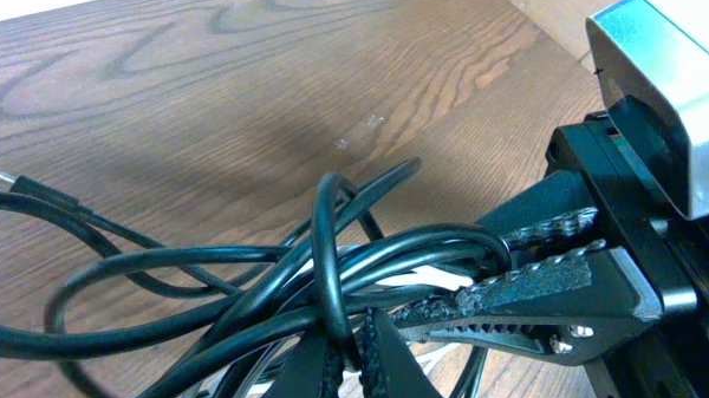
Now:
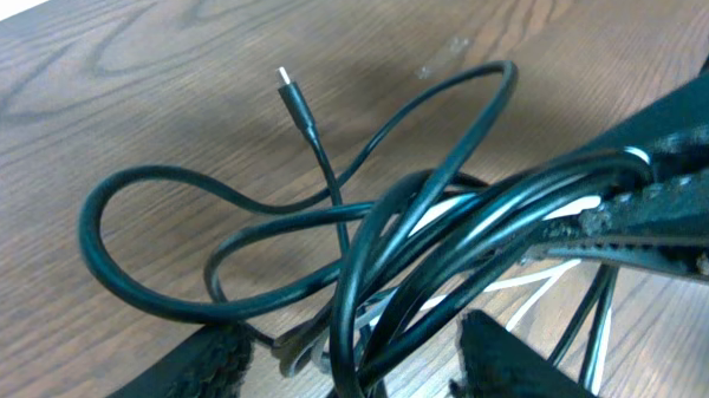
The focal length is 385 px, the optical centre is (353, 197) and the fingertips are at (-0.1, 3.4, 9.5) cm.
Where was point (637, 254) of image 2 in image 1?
[505, 335]
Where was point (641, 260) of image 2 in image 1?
[508, 341]
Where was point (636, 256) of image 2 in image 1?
[504, 338]
